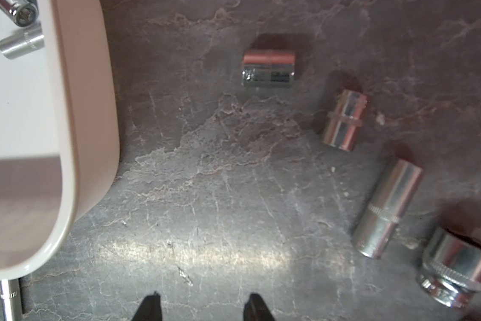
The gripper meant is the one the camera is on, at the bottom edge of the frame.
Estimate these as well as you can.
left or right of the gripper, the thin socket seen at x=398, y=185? right
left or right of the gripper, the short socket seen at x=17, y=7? left
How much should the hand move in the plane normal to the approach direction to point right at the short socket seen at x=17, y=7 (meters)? left 0.106 meters, up 0.082 meters
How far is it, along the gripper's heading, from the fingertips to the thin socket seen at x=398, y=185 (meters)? 0.053 meters
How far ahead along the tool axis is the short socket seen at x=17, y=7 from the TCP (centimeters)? 11.9 centimeters
